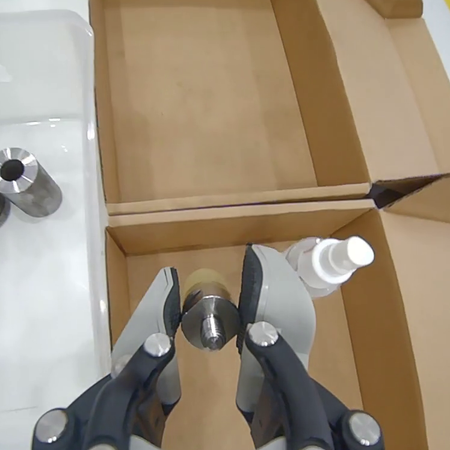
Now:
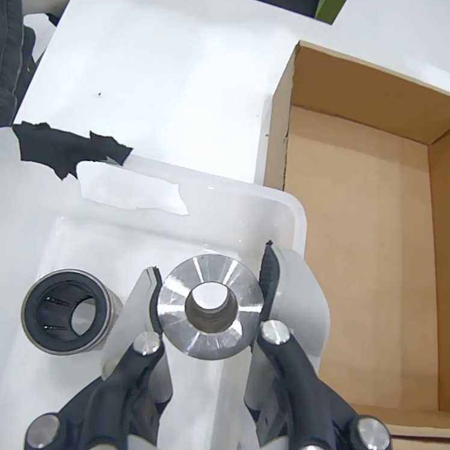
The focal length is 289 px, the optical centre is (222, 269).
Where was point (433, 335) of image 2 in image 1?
[304, 148]
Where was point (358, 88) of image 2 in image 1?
out of view
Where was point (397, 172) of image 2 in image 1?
[239, 16]
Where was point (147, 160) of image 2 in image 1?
out of view
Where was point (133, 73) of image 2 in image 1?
out of view
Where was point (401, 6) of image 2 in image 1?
out of view
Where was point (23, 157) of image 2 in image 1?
out of view
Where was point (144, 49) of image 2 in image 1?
out of view
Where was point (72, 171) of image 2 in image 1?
out of view
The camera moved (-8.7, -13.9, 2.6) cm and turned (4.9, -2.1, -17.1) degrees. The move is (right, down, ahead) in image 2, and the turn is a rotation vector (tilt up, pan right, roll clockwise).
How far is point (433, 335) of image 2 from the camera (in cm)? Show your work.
In image 1: (304, 148)
Lens distortion: too large to triangulate
Depth ≈ 28.6 cm
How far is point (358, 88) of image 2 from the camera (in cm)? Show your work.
In image 1: out of view, so can't triangulate
Depth ≈ 28.6 cm
